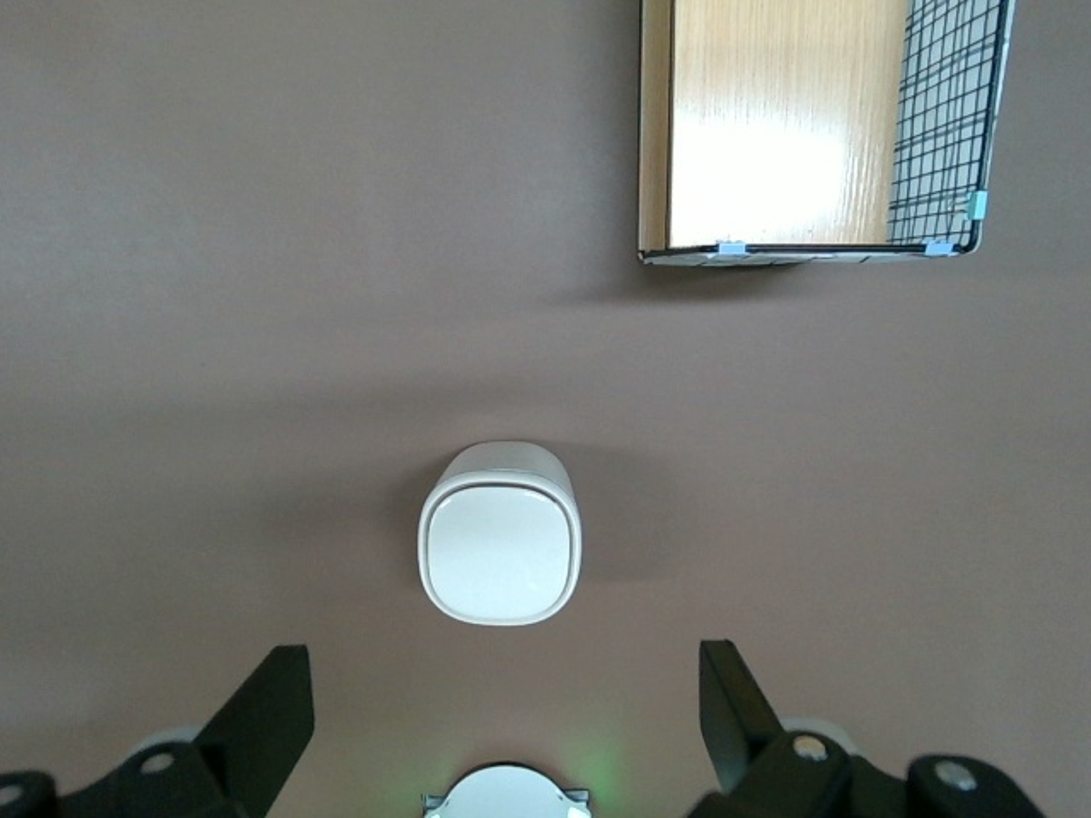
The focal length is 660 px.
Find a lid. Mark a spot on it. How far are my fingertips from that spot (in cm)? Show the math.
Where the fingertips would meet: at (511, 635), depth: about 15.5 cm
Lid: at (498, 566), depth: about 53.5 cm
Forward = object depth - fingertip depth = 53.5 - 15.5 = 38.0 cm
Right of the fingertips: about -3.5 cm
Down from the fingertips: about 7.4 cm
Total distance = sqrt(forward^2 + right^2 + down^2) = sqrt(38.0^2 + (-3.5)^2 + 7.4^2) = 38.9 cm
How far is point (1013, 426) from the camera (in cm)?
66.3
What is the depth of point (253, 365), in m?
0.638
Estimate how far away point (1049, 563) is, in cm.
69.4
